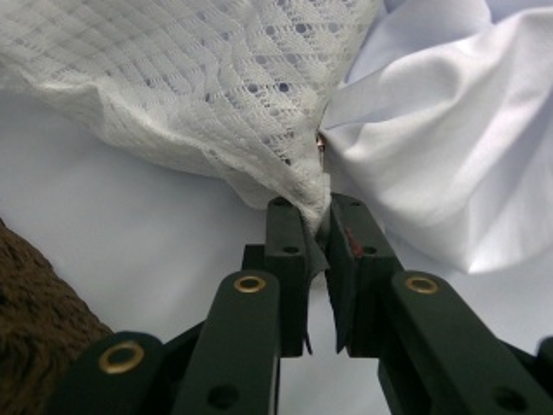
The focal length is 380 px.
Taking depth into account, the spot at pixel (146, 265) and the spot at pixel (88, 180) are 5.1 centimetres apart.
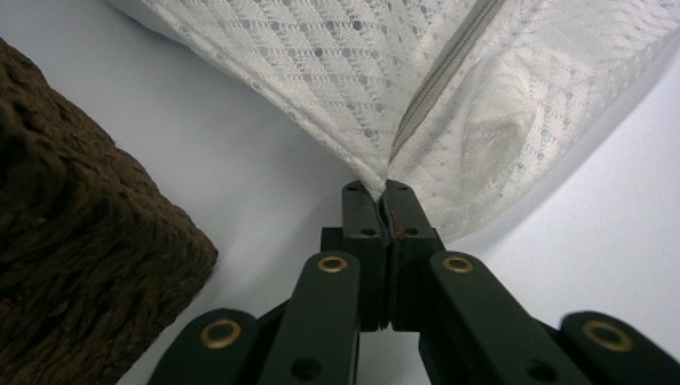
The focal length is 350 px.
Taking depth into account, the spot at pixel (278, 210) and the spot at pixel (388, 138) are 4.4 centimetres apart.
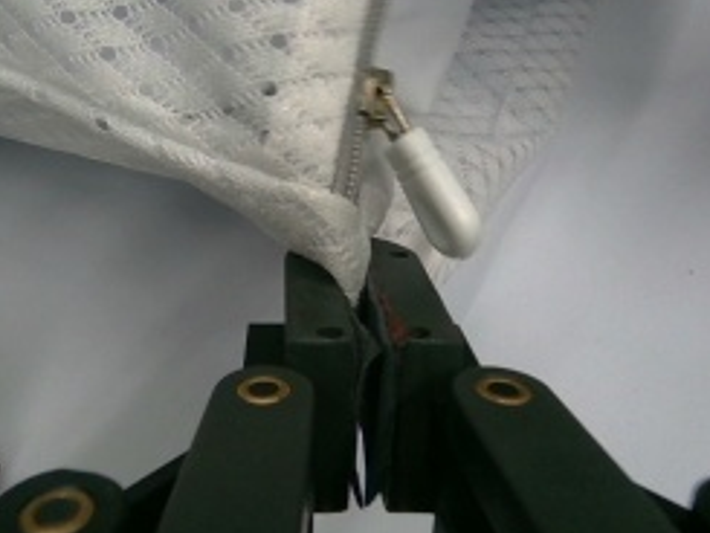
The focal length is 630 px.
Taking depth into account, the spot at pixel (392, 380) and the spot at pixel (415, 435) are 0.7 centimetres apart.
